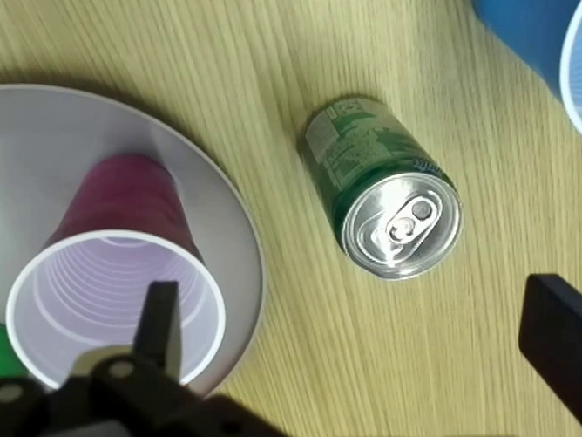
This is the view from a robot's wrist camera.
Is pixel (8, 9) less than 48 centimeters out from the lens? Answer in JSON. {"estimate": true}
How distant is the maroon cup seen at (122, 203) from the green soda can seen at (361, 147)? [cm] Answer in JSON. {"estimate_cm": 11.3}
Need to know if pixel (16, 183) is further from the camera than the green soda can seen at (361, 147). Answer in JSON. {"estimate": true}
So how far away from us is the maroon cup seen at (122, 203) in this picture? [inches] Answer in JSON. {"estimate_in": 11.1}
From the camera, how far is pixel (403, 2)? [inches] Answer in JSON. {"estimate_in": 13.3}
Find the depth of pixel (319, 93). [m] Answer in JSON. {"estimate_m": 0.357}
